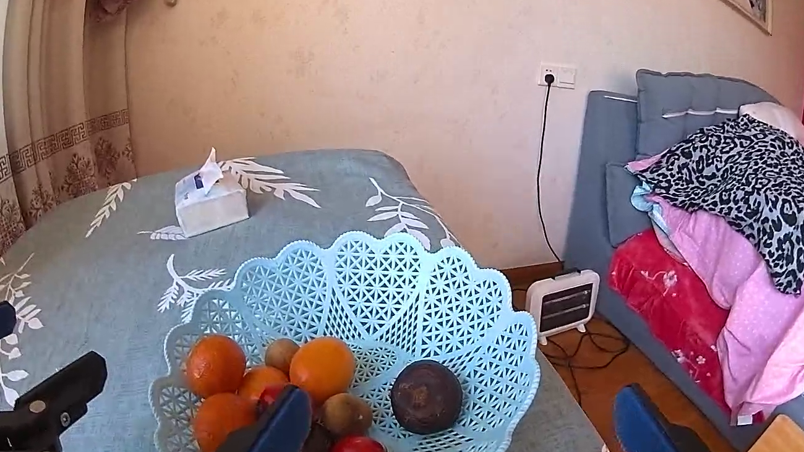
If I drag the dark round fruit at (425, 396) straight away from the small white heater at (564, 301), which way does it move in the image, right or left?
left

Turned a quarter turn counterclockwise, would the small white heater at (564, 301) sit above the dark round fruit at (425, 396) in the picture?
yes

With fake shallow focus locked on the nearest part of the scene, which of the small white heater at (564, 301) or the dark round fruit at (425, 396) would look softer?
the small white heater

